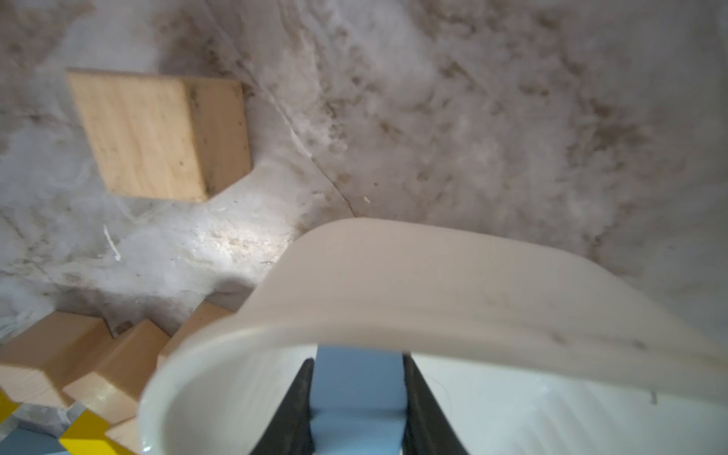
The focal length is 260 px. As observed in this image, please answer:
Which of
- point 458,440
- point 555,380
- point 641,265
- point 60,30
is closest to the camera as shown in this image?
point 458,440

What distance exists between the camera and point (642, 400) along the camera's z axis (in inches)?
3.64

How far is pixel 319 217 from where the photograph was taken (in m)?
0.10

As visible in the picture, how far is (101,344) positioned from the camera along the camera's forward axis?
0.448 ft

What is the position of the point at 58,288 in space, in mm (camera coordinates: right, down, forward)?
(-156, 30, 132)

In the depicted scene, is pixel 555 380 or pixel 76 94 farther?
pixel 555 380

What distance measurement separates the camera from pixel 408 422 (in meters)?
0.07

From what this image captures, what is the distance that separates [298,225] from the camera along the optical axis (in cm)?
10.6

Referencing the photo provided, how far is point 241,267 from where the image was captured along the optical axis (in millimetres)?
118

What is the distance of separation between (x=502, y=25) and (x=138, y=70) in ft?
0.38

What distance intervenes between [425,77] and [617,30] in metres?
0.05

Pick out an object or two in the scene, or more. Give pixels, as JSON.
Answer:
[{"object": "white tray", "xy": [394, 283]}]

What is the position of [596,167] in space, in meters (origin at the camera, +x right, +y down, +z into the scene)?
(0.083, -0.019, 0.089)

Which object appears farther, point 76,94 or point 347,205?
point 347,205

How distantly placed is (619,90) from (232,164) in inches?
4.85

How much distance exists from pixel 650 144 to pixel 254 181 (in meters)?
0.14

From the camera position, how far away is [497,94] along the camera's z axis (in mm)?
82

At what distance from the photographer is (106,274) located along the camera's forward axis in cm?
12.5
